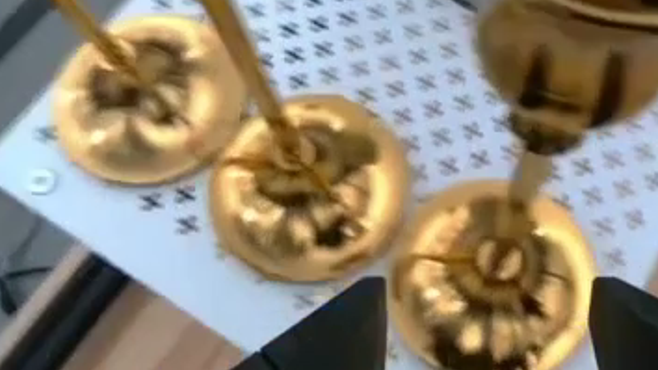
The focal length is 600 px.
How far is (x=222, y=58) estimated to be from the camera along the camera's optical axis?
0.223 meters

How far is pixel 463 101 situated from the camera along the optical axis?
21.3 cm

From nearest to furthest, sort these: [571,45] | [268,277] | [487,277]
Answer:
[571,45] → [487,277] → [268,277]

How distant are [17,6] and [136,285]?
1393 millimetres

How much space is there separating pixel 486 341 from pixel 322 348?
11.2cm

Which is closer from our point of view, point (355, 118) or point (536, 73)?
point (536, 73)

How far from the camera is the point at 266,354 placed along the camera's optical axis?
78 millimetres

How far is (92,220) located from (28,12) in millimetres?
1478

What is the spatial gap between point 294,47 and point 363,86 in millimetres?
31

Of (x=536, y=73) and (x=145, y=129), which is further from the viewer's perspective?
(x=145, y=129)

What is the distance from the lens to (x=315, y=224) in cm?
19.2

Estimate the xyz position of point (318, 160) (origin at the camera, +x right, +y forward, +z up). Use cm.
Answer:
(-0.2, 19.2, 0.7)

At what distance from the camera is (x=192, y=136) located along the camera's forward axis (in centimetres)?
21.0

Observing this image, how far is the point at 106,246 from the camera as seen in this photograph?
0.215 meters

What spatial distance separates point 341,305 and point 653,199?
144 mm

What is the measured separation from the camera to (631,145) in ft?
0.644

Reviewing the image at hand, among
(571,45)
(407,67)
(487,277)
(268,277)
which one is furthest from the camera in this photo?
(407,67)

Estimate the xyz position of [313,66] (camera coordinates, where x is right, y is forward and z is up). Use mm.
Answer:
(-5, 228, 44)

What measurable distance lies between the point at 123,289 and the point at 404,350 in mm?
209

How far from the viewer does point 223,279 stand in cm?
20.4

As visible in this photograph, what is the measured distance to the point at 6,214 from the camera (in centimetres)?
133.4

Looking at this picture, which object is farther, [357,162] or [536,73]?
[357,162]

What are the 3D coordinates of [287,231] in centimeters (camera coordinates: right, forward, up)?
(-1.2, 19.5, -1.5)
